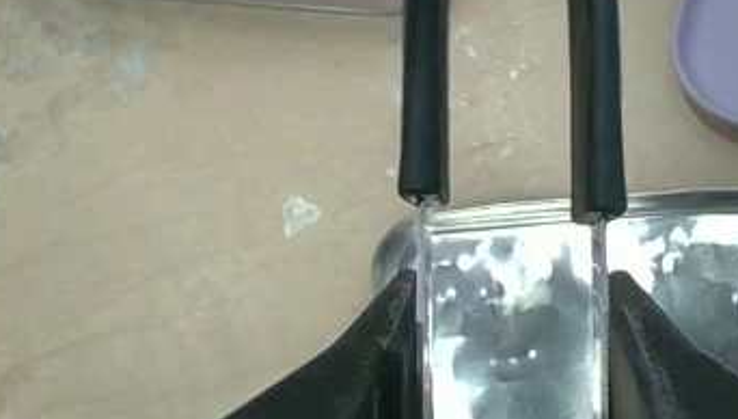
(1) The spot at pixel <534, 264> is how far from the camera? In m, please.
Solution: 0.352 m.
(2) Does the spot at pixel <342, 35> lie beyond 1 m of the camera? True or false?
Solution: False.
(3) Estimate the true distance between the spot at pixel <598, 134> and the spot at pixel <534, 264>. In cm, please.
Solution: 24.1 cm.
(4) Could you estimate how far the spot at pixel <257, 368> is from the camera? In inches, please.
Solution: 15.2 in.
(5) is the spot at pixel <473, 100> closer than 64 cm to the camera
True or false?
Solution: True.
